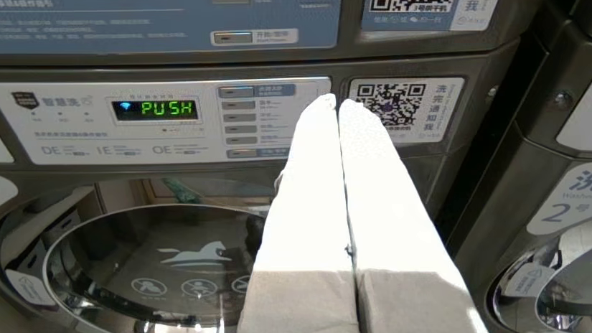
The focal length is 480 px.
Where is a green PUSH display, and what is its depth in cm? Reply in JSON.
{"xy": [168, 108], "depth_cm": 40.8}
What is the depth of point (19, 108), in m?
0.401
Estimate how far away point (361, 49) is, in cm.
37.5
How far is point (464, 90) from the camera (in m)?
0.427
